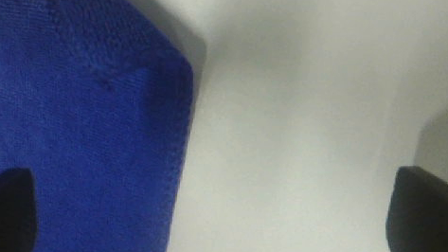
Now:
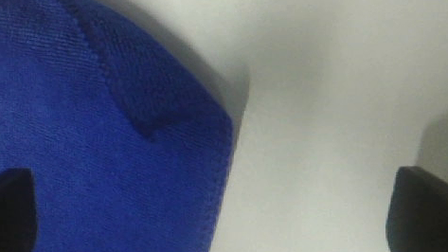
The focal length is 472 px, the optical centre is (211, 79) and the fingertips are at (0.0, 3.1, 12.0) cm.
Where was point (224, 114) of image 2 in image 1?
[182, 59]
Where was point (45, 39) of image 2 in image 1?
out of view
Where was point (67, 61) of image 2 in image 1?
[18, 11]
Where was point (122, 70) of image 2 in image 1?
[73, 16]
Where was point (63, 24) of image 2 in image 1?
out of view
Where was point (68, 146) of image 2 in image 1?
[27, 103]
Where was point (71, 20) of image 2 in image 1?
out of view
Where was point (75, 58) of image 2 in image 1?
[26, 8]
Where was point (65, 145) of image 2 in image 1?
[24, 102]
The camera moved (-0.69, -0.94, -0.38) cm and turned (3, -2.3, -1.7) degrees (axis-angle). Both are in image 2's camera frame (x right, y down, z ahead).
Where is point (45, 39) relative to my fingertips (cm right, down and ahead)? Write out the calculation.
Same point in image 1: out of view, so can't triangulate
Depth ≈ 16.4 cm
Right of the camera = (x - centre x) × depth / focal length = (45 - 211) × 16.4 / 472 = -5.8 cm
Down from the camera = (y - centre y) × depth / focal length = (39 - 79) × 16.4 / 472 = -1.4 cm
From the fingertips = (right, down, depth) - fingertips = (-5.8, -1.4, 16.4) - (0.0, 3.1, 12.0) = (-5.8, -4.5, 4.4) cm
If I closed now, would that point be between the fingertips? no
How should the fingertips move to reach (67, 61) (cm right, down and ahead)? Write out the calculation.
Same point in image 1: (18, 11)
Lens distortion: small
With the camera's turn undone = (18, 11) rotated by (-3, 2.3, 1.7) degrees = (43, 32)
Parallax in y = 32 - 61 = -29 px
Pixels from centre = 32 - 79 = -47 px
Depth = (focal length × move down - pixels from centre × move ahead) / parallax = (472 × (-0.94) - (-47) × (-0.38)) / (-29) = (-443.68 - 17.86) / (-29) = -461.54 / (-29) = 15.9 cm
Right of the camera = (x - centre x) × depth / focal length = (67 - 211) × 15.9 / 472 = -4.9 cm
Down from the camera = (y - centre y) × depth / focal length = (61 - 79) × 15.9 / 472 = -0.6 cm
From the fingertips = (right, down, depth) - fingertips = (-4.9, -0.6, 15.9) - (0.0, 3.1, 12.0) = (-4.9, -3.7, 3.9) cm
If I closed now, would that point be between the fingertips? no
